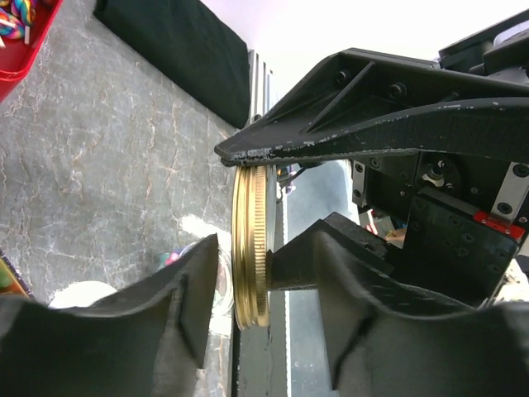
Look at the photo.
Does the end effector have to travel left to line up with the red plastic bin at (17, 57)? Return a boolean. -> True
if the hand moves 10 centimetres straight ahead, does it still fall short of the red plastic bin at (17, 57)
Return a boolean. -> True
